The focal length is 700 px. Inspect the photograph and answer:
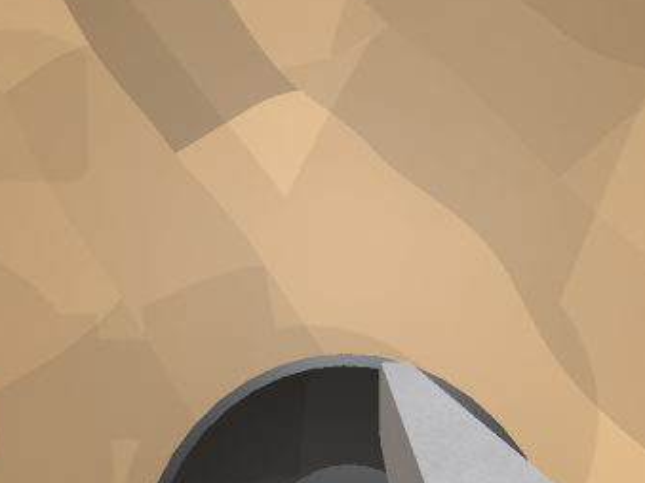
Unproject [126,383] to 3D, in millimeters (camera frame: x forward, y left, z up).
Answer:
(210, 58, -42)

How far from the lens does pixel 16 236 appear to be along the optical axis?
0.23 metres

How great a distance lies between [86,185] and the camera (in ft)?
0.78

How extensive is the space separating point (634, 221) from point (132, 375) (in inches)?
6.31

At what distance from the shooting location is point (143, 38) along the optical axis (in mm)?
264

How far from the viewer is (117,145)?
244 millimetres

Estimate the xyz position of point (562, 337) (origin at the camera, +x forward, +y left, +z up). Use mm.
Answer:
(206, -69, -27)

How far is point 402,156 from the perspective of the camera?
0.23 meters

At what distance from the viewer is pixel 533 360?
204mm

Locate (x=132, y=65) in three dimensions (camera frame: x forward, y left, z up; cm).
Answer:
(25.9, 7.2, 6.7)

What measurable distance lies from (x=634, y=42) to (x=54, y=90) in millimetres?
213

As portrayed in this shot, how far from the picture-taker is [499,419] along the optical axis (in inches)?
7.81

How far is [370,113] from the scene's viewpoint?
0.794ft

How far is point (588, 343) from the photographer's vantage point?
0.20m
